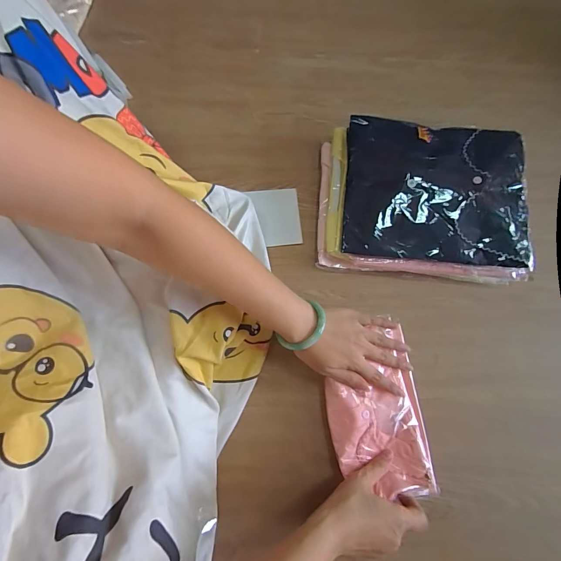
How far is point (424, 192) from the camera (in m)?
0.481
